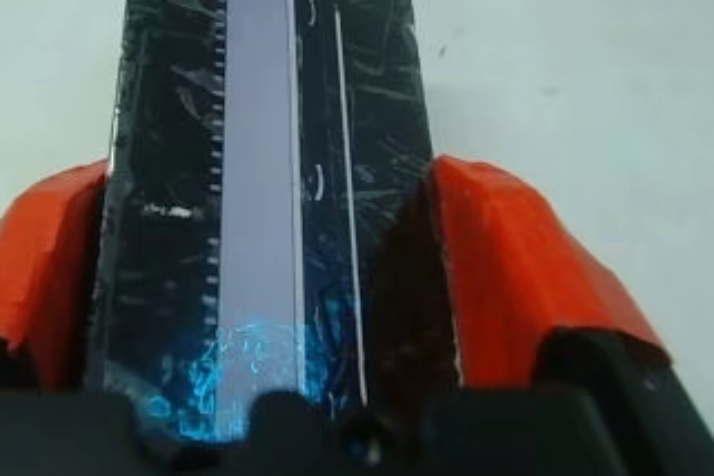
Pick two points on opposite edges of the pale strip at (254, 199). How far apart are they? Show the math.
Actual size ~ 1.3 cm
Edge pixels: (221, 199), (302, 201)
Apparent size = sqrt((302 - 221)**2 + (201 - 199)**2) = 81 px
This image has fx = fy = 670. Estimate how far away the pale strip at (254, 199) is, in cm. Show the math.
Distance from the camera = focal length * actual size / apparent size = 670 * 1.3 / 81 = 10.8 cm
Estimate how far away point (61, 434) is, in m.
0.056
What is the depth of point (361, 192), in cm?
11.6
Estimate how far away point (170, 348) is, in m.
0.094
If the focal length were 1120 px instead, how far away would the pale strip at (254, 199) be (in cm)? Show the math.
Distance from the camera = focal length * actual size / apparent size = 1120 * 1.3 / 81 = 18.0 cm
